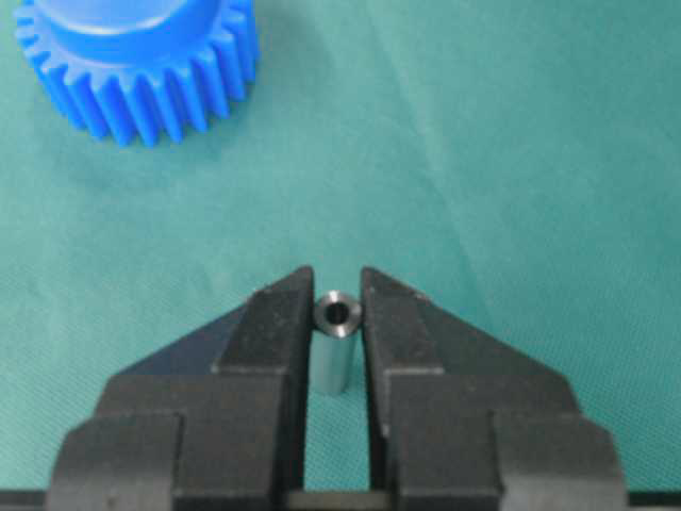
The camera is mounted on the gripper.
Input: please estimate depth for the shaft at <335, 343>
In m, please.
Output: Approx. 0.145 meters
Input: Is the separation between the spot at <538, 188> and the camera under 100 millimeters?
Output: No
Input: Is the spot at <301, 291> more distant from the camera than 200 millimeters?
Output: No
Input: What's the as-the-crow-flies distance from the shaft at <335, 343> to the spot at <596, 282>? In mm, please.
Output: Approx. 107 millimeters
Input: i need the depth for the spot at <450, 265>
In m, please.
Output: Approx. 0.218 meters
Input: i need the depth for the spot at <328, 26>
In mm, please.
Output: Approx. 267 millimeters
